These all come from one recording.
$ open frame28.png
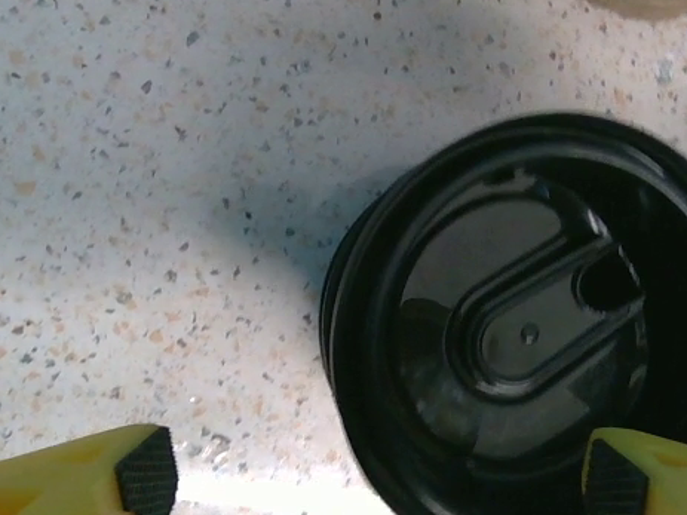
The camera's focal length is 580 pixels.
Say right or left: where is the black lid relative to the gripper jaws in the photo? Right
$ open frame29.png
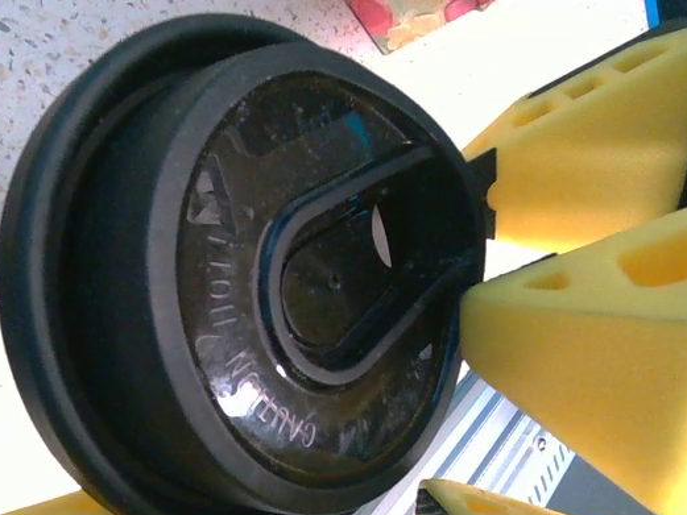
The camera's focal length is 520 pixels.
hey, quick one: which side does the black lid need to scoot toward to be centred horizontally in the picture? Right
